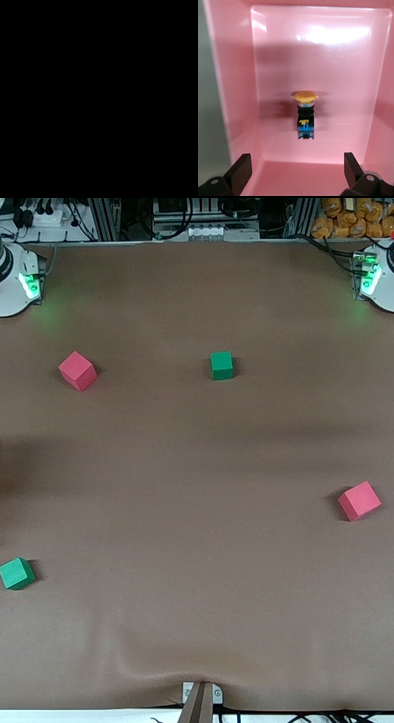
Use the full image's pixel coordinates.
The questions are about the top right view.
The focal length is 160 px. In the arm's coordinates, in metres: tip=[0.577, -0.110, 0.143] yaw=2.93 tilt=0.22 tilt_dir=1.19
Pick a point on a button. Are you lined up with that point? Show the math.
Button: at (305, 116)
Where the gripper would land: (303, 112)
Gap right in the image ~ 0.003 m
Gap up in the image ~ -0.006 m
Image right, in the arm's axes = (cos(yaw), sin(yaw)) = (cos(2.93), sin(2.93)) = (-0.978, 0.210)
Image up, in the arm's axes = (-sin(yaw), cos(yaw)) = (-0.210, -0.978)
Move = gap right * image right + gap up * image up = 0.003 * (-0.978, 0.210) + (-0.006) * (-0.210, -0.978) = (-0.002, 0.006) m
New position = tip + move = (0.577, -0.110) + (-0.002, 0.006) = (0.575, -0.104) m
Length of the move = sqrt((-0.002)**2 + 0.006**2) = 0.006 m
Lined up (within 0.02 m)? 0.006 < 0.02, so yes
